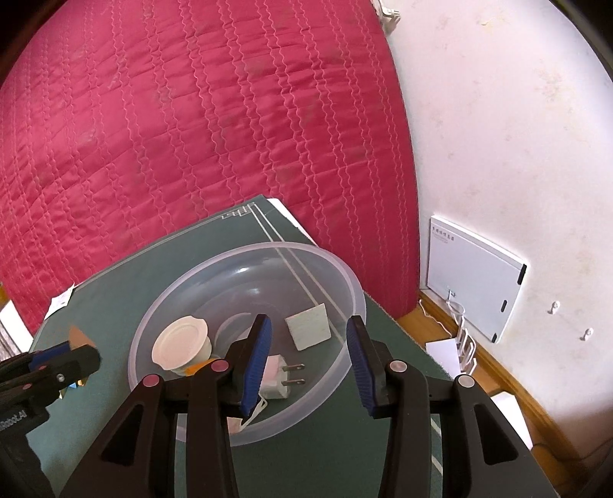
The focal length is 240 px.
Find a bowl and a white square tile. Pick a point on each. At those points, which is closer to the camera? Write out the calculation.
Bowl: at (344, 275), depth ≈ 20.0 cm
White square tile: at (308, 325), depth ≈ 16.9 cm
Compare the depths: 16.9 < 20.0
Closer: white square tile
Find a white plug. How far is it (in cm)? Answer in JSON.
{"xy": [283, 377], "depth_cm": 14.6}
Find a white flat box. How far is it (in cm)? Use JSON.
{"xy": [474, 275], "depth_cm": 62.1}
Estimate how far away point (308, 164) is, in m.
0.592
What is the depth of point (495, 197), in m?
0.470
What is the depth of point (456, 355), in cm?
73.2
